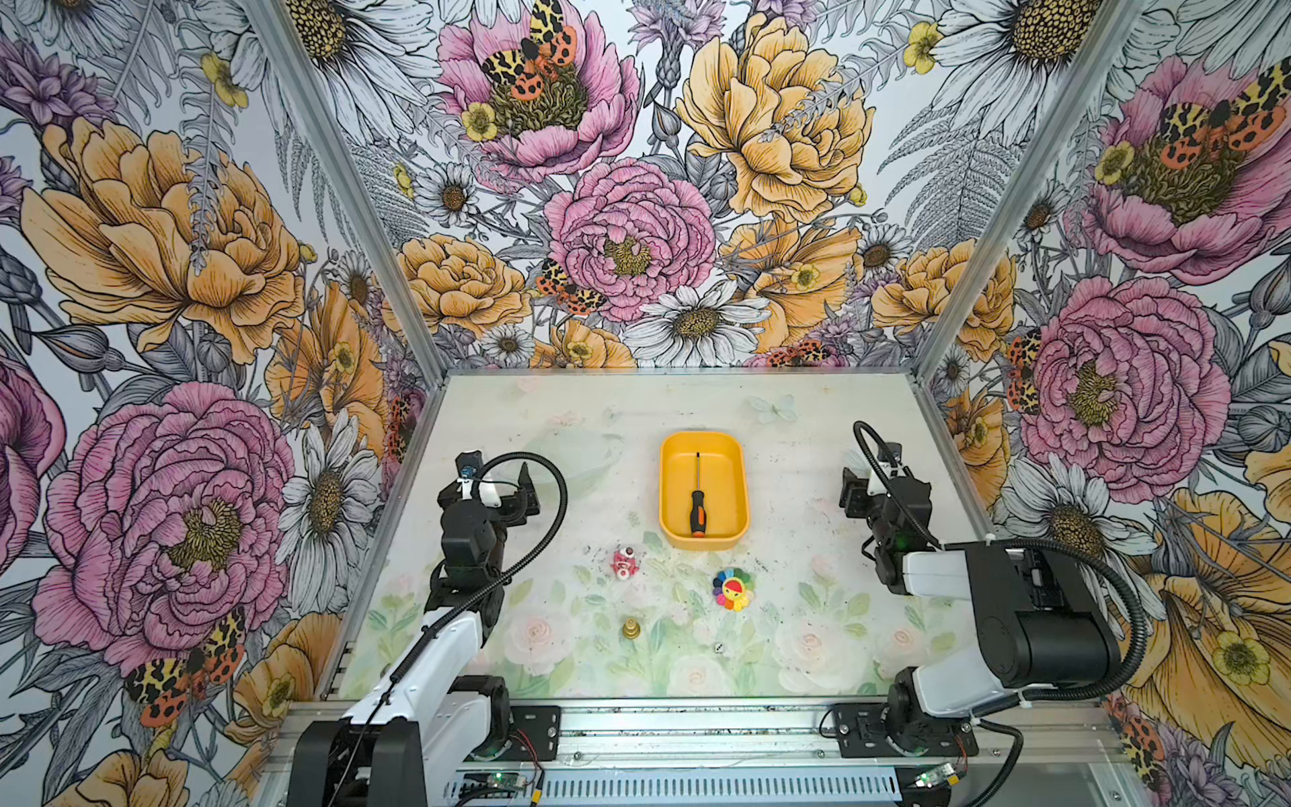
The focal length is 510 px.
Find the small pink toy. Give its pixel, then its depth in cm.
(624, 565), 87.9 cm
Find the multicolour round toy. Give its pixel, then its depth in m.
(733, 587), 0.881 m
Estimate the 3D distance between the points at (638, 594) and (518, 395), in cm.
55.8
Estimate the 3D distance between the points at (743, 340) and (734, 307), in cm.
10.2
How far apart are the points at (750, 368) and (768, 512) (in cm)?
42.6
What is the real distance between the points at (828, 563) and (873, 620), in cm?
11.5
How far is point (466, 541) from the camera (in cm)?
61.7
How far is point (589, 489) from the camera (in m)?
1.028
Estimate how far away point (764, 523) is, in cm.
98.7
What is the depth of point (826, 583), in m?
0.905
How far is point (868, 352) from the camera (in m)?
1.255
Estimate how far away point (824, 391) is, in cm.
121.8
